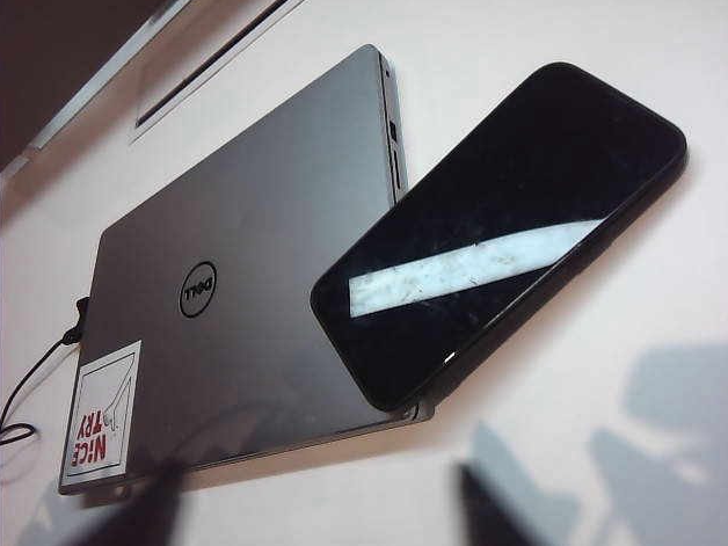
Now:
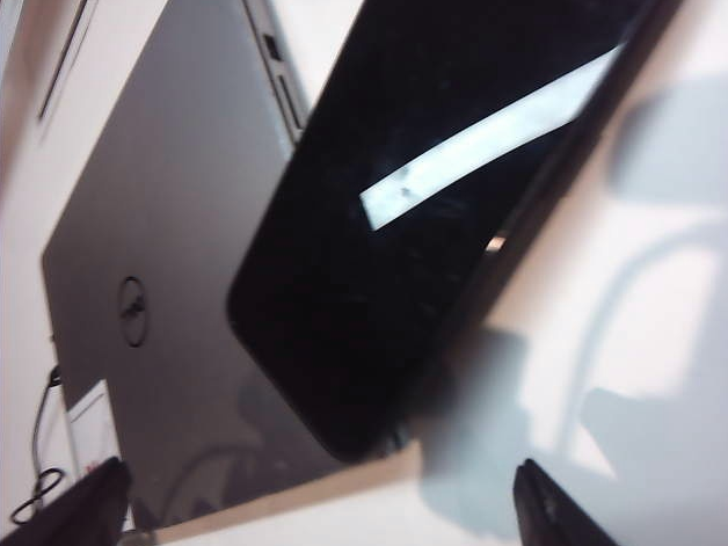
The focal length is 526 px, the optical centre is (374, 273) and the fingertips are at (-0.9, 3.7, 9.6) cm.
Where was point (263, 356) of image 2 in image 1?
[333, 329]
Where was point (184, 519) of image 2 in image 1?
[191, 464]
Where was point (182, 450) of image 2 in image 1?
[210, 404]
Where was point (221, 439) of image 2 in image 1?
[256, 398]
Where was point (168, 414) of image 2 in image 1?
[205, 375]
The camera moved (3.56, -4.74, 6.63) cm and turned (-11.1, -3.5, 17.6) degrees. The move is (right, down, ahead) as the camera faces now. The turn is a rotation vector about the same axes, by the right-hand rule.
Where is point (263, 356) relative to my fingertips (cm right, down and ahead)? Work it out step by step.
In image 1: (333, 329)
Lens distortion: small
Without the rotation = (333, 329) rotated by (11.1, 3.5, -17.6) degrees = (368, 233)
Parallax in y = 233 − 356 = -123 px
Pixels from centre = 233 − 273 = -40 px
Depth = (focal length × move down − pixels from centre × move ahead) ÷ parallax = (526 × (-4.74) − (-40) × 6.63) ÷ (-123) = (-2493.24 − (-265.2)) ÷ (-123) = -2228.04 ÷ (-123) = 18.1 cm
Right of the camera = (x − centre x) × depth ÷ focal length = (263 − 374) × 18.1 ÷ 526 = -3.8 cm
Down from the camera = (y − centre y) × depth ÷ focal length = (356 − 273) × 18.1 ÷ 526 = 2.9 cm
Offset = (right, down, depth) − fingertips = (-3.8, 2.9, 18.1) − (-0.9, 3.7, 9.6) = (-2.9, -0.8, 8.5) cm
Would the fingertips close on that exact spot? no
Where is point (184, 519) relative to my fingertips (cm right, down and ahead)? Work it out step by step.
In image 1: (191, 464)
Lens distortion: small
Without the rotation = (191, 464) rotated by (11.1, 3.5, -17.6) degrees = (281, 392)
Parallax in y = 392 − 519 = -127 px
Pixels from centre = 392 − 273 = 119 px
Depth = (focal length × move down − pixels from centre × move ahead) ÷ parallax = (526 × (-4.74) − 119 × 6.63) ÷ (-127) = (-2493.24 − 788.97) ÷ (-127) = -3282.21 ÷ (-127) = 25.8 cm
Right of the camera = (x − centre x) × depth ÷ focal length = (184 − 374) × 25.8 ÷ 526 = -9.3 cm
Down from the camera = (y − centre y) × depth ÷ focal length = (519 − 273) × 25.8 ÷ 526 = 12.1 cm
Offset = (right, down, depth) − fingertips = (-9.3, 12.1, 25.8) − (-0.9, 3.7, 9.6) = (-8.4, 8.4, 16.2) cm
Would the fingertips close on that exact spot? no
